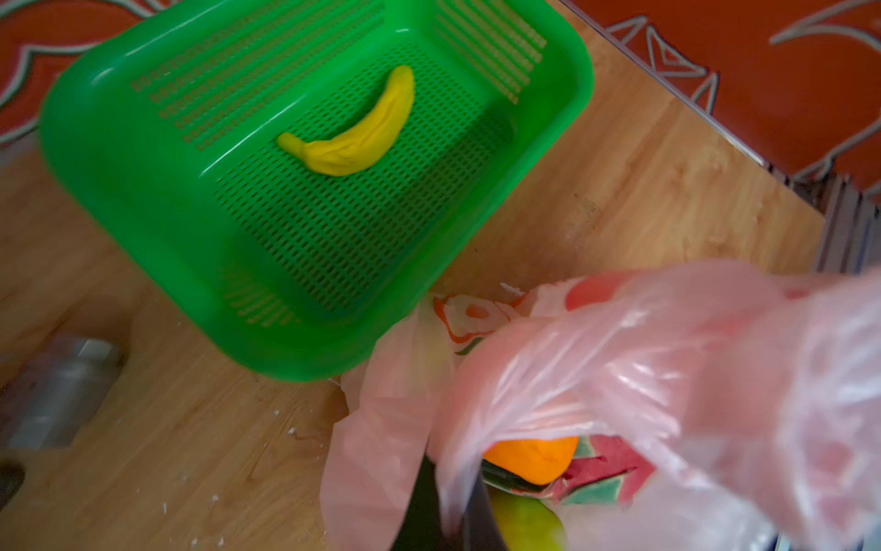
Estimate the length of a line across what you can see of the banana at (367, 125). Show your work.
Physical size: about 13.1 cm
Edges: (304, 163), (414, 99)
Size in pixels = sqrt((414 - 304)^2 + (163 - 99)^2) = 127 px
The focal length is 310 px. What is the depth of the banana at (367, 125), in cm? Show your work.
Depth = focal length * physical size / size in pixels = 310 * 13.1 / 127 = 32.0 cm
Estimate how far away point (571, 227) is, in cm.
35.0
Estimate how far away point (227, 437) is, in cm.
24.3
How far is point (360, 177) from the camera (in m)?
0.318
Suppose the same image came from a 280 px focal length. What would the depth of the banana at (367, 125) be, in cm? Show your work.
Depth = focal length * physical size / size in pixels = 280 * 13.1 / 127 = 28.9 cm
